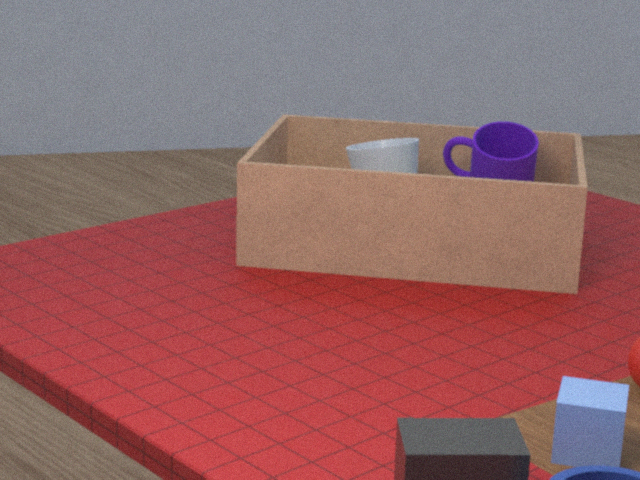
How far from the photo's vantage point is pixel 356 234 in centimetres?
138.2

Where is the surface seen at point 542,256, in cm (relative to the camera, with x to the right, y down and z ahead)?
(24.1, 1.8, 135.4)

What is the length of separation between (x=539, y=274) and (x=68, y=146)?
3.206 metres

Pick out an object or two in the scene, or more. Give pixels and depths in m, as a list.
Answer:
- mug (499, 146): 1.511 m

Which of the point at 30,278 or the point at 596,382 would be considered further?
the point at 30,278

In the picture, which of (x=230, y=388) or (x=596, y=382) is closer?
(x=596, y=382)

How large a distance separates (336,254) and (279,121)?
26.3 centimetres

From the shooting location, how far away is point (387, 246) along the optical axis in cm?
138.0

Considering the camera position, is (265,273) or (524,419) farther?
(265,273)

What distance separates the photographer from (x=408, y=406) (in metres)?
1.079

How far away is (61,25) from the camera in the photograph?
4213mm

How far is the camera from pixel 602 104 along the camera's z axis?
4.810 m

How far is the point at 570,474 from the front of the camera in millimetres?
872

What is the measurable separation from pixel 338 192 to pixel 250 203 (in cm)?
10.1

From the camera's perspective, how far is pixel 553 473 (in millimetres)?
972

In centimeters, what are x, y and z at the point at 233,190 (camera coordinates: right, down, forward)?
(-27.4, -15.7, 395.9)

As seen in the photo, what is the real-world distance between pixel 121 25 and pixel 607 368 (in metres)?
3.345

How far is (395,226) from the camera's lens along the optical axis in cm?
137.1
